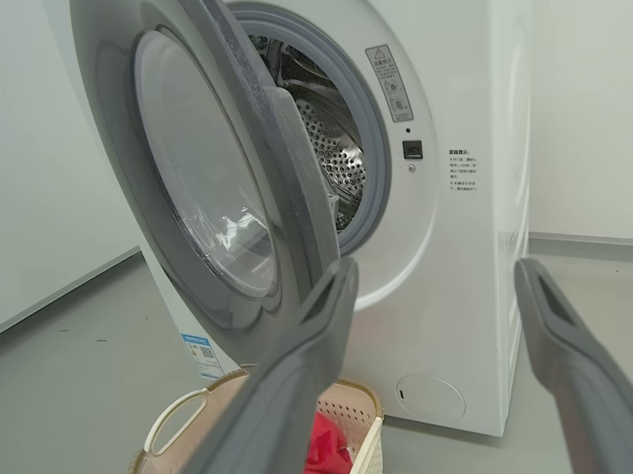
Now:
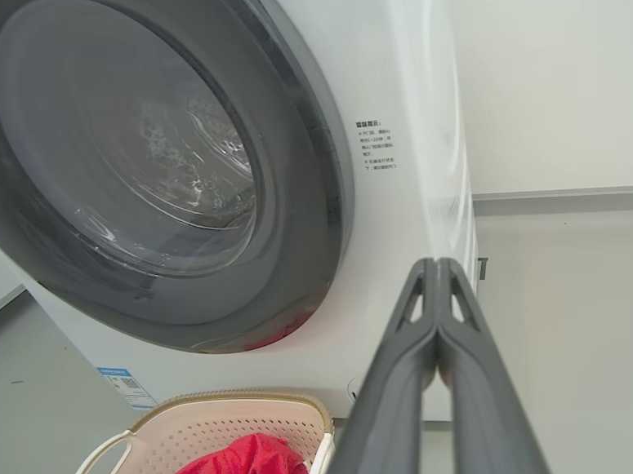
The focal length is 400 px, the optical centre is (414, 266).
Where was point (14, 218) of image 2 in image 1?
[153, 195]
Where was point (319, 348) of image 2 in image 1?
[379, 343]
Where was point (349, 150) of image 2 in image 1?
[439, 172]
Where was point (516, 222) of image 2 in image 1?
[570, 263]
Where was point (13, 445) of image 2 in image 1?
[91, 394]
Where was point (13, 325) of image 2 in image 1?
[103, 292]
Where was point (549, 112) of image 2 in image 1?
[614, 164]
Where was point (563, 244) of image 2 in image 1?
[614, 289]
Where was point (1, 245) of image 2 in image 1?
[137, 215]
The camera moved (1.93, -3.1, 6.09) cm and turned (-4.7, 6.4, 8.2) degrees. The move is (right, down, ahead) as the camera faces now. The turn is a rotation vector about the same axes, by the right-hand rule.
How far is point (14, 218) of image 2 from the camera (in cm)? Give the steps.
Match in image 1: (153, 195)
Lens distortion: too large to triangulate
Estimated depth ≈ 44.4 cm
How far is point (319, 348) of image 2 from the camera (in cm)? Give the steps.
Match in image 1: (379, 343)
Lens distortion: small
Corrected for the turn = (379, 343) rotated by (4.7, -6.4, -8.2) degrees = (343, 318)
Shift in y = 318 − 348 = -30 px
Pixels from centre = 318 − 266 = 52 px
Depth = (focal length × move down − pixels from centre × move ahead) / shift = (400 × (-3.1) − 52 × 6.09) / (-30) = (-1240 − 316.68) / (-30) = -1556.68 / (-30) = 51.9 cm
